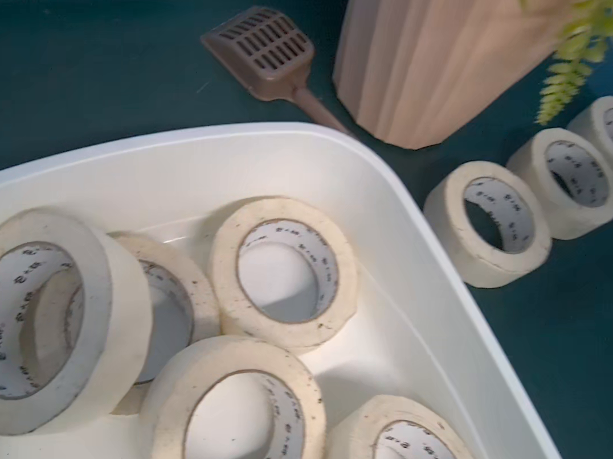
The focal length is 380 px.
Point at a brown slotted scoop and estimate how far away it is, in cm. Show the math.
Position in the image: (257, 44)
Opposite edges: (262, 100), (314, 50)
Size in pixels = sqrt((314 - 262)**2 + (100 - 50)**2) = 72 px
True size ~ 7.3 cm
Distance from the camera = focal length * true size / size in pixels = 380 * 7.3 / 72 = 38.5 cm
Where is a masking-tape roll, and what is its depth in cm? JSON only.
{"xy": [13, 393], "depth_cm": 19.9}
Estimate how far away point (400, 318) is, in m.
0.297
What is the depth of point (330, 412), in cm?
29.1
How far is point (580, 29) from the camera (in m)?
0.255
